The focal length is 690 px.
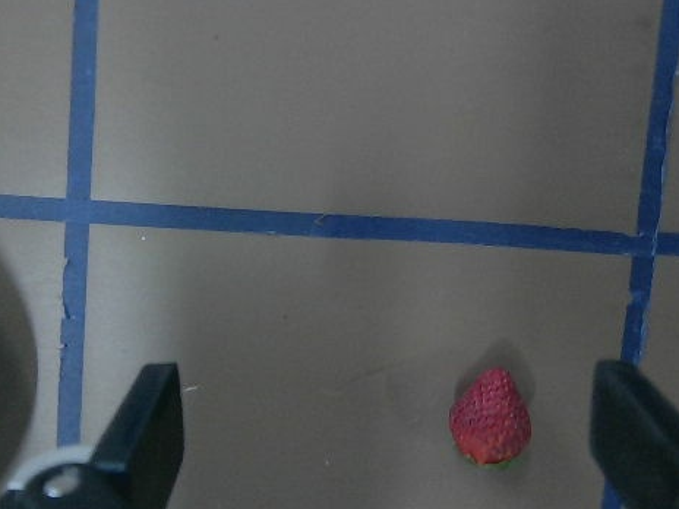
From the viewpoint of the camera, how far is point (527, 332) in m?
0.295

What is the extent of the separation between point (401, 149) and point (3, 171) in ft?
0.532

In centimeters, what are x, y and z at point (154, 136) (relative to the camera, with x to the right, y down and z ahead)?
(-7.5, -4.8, 27.6)

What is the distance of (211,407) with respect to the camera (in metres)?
0.295

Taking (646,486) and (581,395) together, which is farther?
(581,395)

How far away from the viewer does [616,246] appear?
29.0 centimetres

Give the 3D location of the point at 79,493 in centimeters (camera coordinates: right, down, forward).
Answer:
(-3.7, 3.4, 9.9)

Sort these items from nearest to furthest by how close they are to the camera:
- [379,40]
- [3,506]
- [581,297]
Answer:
[3,506] < [379,40] < [581,297]

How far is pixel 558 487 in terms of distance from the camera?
30.7 centimetres

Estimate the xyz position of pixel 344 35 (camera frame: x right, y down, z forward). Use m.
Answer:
(0.002, -0.088, 0.272)

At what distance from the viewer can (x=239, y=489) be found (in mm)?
302

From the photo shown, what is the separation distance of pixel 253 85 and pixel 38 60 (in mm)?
86

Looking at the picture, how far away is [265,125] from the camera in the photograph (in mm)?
276

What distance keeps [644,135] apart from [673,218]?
38 millimetres

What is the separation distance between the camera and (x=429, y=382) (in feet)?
0.974

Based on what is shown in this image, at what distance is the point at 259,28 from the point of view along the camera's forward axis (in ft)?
0.886

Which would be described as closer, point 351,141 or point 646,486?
point 646,486

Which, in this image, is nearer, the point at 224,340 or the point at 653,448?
the point at 653,448

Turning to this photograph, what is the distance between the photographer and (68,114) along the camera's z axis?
0.896ft

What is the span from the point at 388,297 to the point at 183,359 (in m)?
0.090

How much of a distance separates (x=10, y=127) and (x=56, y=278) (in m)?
0.064

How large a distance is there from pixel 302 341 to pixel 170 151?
96mm

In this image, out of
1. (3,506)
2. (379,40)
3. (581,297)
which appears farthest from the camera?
(581,297)
